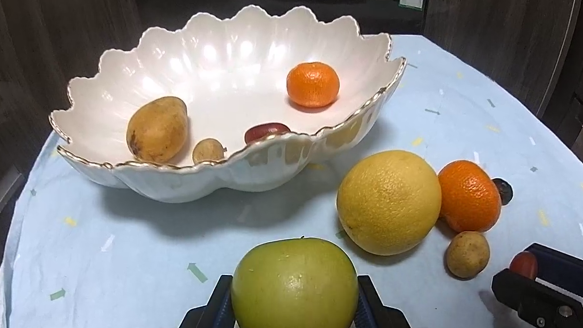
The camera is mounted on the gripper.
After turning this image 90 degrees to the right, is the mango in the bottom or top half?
Top.
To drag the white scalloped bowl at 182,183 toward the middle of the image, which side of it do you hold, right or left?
Right.
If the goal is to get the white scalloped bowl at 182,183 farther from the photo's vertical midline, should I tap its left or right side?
Right.
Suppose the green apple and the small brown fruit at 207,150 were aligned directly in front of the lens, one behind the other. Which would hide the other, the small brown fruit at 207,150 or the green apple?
The green apple.
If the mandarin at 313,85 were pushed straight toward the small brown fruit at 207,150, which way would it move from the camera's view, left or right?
Left.
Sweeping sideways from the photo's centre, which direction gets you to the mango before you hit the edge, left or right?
Left.
